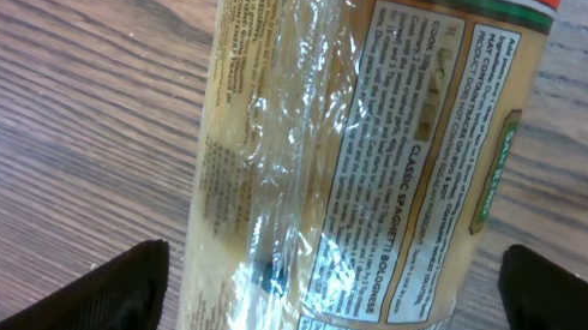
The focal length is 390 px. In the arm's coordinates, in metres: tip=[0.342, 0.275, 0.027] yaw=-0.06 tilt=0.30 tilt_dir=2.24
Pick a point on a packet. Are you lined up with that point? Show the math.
Packet: pixel (389, 1)
Where the gripper would land: (356, 208)
Gap right in the image ≈ 0.011 m
Gap up in the image ≈ 0.060 m
Image right, in the arm's axes = (cos(yaw), sin(yaw)) = (cos(-0.06), sin(-0.06)) = (0.998, -0.060)
Image up, in the arm's axes = (-sin(yaw), cos(yaw)) = (0.060, 0.998)
Move = gap right · image right + gap up · image up = 0.011 · (0.998, -0.060) + 0.060 · (0.060, 0.998) = (0.015, 0.059) m
Target = tip + move = (0.342, 0.275) + (0.015, 0.059) = (0.357, 0.334) m
Distance to move = √(0.015² + 0.059²) = 0.061 m
Lined up (within 0.02 m)? 0.061 ≥ 0.02, so no
